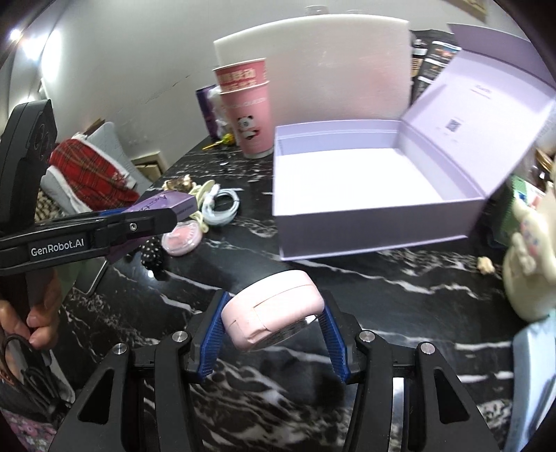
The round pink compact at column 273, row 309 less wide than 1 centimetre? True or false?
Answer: False.
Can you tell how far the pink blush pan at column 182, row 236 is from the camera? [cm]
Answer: Close to 24.6 centimetres.
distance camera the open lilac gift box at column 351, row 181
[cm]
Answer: The camera is 27.2 centimetres from the open lilac gift box at column 351, row 181.
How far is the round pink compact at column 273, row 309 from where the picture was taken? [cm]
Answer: The depth is 7.8 centimetres.
